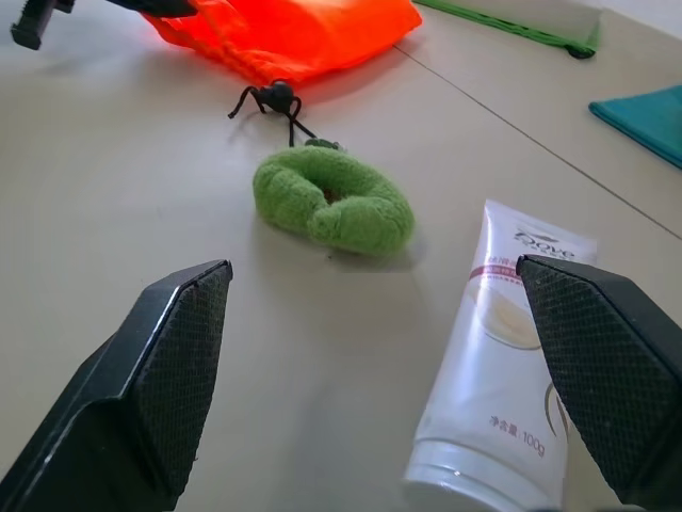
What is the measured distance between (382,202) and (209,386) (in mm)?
129

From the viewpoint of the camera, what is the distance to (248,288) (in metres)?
0.178

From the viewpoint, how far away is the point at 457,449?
0.128 meters

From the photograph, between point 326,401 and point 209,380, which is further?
point 326,401

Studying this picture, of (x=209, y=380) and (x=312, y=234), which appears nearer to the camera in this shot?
(x=209, y=380)

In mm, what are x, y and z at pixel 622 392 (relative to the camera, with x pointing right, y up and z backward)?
(45, -22, -66)

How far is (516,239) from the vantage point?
7.76 inches

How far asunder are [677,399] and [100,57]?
0.352 meters

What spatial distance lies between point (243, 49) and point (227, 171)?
0.119 meters

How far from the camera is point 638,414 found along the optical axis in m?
0.063

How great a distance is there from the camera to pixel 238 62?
0.956 ft

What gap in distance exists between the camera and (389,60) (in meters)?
0.360

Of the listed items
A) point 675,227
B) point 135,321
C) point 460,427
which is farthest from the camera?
point 675,227

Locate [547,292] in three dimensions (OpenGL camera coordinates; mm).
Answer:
(45, -8, -90)

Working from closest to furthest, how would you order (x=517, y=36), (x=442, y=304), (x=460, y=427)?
(x=460, y=427)
(x=442, y=304)
(x=517, y=36)

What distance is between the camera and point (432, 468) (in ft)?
0.414

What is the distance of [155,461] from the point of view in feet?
0.205

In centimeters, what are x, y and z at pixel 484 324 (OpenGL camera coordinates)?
(5.7, -2.6, -16.0)

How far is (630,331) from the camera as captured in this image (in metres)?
0.064

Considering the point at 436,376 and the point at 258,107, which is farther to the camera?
the point at 258,107

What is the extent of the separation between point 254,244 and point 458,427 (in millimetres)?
116
